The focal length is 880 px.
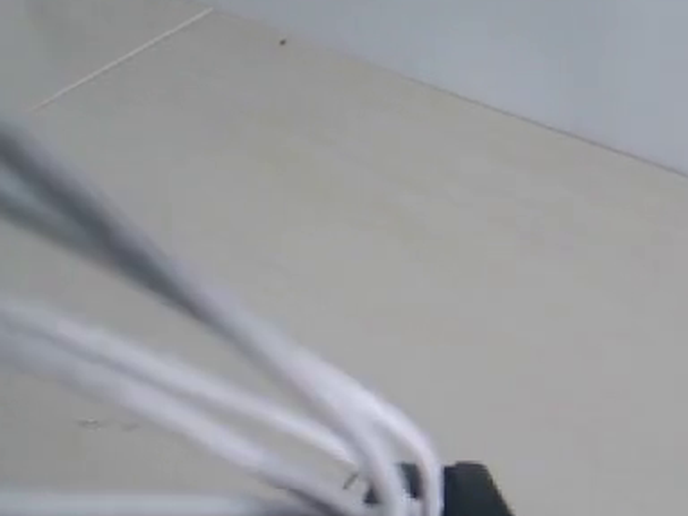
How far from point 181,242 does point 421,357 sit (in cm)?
20.8

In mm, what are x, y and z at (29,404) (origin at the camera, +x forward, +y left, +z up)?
(531, 180, -85)

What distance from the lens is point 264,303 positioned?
21.70 inches

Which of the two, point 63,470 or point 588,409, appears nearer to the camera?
point 588,409

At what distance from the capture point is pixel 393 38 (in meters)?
0.692

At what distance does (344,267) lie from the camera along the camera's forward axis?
55.9 centimetres

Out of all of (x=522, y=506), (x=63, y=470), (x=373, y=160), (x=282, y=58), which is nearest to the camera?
(x=522, y=506)

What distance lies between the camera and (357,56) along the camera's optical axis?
74.5 cm

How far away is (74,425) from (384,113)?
0.320 metres

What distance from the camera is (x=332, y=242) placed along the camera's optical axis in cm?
58.0

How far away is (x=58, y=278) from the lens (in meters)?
0.615

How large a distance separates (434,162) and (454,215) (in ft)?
0.207

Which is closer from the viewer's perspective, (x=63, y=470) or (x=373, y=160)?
(x=63, y=470)

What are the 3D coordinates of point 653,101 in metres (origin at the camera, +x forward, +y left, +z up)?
(0.539, -0.192, 0.098)

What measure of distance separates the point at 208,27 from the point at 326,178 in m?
0.286

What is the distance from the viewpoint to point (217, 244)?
605mm

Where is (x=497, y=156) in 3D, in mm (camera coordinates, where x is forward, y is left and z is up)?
(607, -106, 70)

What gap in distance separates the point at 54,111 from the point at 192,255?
266 mm

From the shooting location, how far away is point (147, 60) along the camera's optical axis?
2.696 ft

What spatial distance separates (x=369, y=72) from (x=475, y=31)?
0.129 meters

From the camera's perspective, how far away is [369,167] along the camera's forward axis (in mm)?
632

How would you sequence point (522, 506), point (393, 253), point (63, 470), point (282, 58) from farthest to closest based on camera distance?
point (282, 58), point (393, 253), point (63, 470), point (522, 506)

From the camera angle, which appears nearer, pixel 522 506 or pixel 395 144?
pixel 522 506
